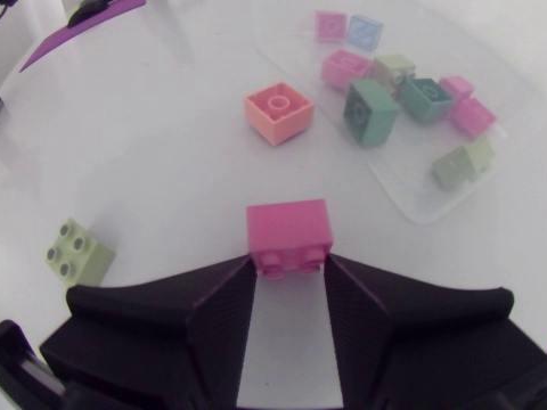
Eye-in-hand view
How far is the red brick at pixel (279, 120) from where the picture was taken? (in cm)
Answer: 14.0
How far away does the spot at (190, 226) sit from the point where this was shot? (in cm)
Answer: 13.4
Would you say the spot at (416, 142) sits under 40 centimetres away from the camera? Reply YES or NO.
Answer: YES.
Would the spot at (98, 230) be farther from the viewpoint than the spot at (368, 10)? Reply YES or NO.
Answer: NO.
